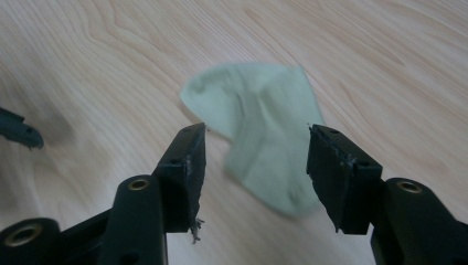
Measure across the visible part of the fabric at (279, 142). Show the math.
Actual size ≈ 13.1 cm
Edge pixels: (228, 64), (317, 200)
Size in the image = √((317 - 228)² + (200 - 64)²) = 163 px
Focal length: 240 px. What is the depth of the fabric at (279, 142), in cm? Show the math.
Depth = focal length × actual size / size in the image = 240 × 13.1 / 163 = 19.3 cm
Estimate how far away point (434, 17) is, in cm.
23.2
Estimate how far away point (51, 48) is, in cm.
21.9
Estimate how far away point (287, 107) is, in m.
0.19
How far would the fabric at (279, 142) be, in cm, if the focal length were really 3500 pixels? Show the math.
Depth = focal length × actual size / size in the image = 3500 × 13.1 / 163 = 281.3 cm
